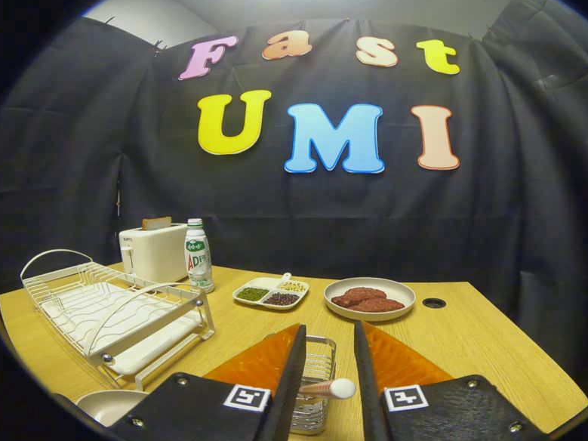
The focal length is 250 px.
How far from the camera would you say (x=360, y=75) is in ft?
2.568

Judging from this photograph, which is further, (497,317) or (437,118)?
(437,118)

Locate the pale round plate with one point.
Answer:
(106, 405)

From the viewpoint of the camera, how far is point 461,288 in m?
0.529

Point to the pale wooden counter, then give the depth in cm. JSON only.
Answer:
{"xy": [472, 349], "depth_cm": 26.1}

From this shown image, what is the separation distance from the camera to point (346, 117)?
798 mm

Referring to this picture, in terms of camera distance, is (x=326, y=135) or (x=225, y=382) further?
(x=326, y=135)

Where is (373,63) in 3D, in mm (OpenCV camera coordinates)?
(281, -740, 770)

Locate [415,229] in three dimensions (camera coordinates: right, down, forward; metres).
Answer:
(0.402, 0.034, 0.753)

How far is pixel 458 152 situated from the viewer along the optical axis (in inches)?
27.50

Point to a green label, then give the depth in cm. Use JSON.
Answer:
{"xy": [198, 254], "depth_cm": 54.3}

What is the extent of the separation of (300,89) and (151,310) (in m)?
0.930

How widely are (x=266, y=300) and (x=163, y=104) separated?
42.21 inches

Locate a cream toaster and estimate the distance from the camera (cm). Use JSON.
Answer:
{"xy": [151, 252], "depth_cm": 51.4}

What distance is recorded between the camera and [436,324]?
1.216 feet

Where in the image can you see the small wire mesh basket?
[313,400]

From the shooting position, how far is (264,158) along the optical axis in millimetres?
857

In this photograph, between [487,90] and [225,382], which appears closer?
[225,382]

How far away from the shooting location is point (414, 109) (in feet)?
2.428

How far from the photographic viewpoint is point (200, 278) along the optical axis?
1.797 ft

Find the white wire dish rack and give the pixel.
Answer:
(118,313)

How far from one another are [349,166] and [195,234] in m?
0.545

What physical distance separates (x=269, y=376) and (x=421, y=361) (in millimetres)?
67
